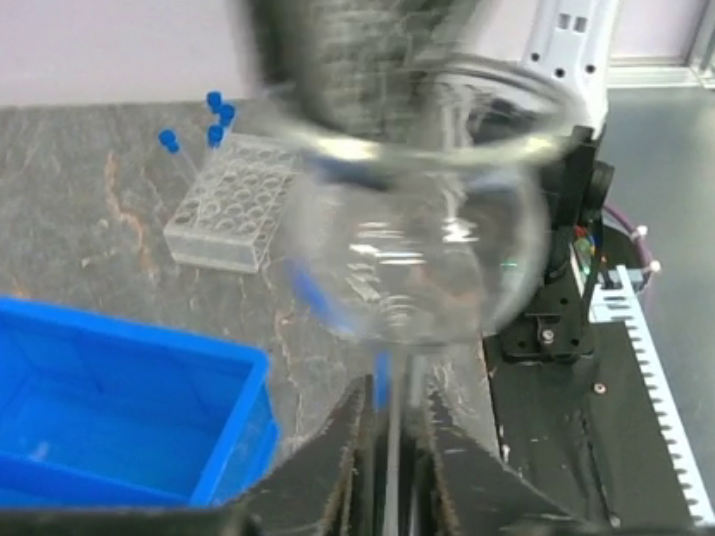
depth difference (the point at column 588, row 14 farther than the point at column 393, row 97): 306mm
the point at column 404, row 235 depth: 94mm
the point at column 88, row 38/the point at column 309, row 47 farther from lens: the point at column 88, row 38
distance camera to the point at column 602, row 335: 503mm
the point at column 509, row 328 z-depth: 503mm
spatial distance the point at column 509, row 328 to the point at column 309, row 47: 449mm
